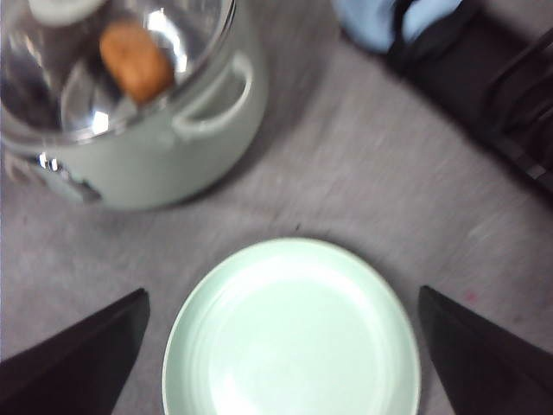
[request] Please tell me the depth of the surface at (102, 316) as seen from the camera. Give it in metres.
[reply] 0.100 m
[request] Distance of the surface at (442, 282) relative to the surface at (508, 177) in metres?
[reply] 0.116 m
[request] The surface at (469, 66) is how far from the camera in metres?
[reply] 0.396 m
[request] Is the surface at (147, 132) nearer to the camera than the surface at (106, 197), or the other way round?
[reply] The surface at (147, 132)
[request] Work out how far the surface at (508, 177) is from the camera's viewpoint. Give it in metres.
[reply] 0.355 m
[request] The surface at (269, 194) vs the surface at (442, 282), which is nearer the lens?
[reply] The surface at (442, 282)
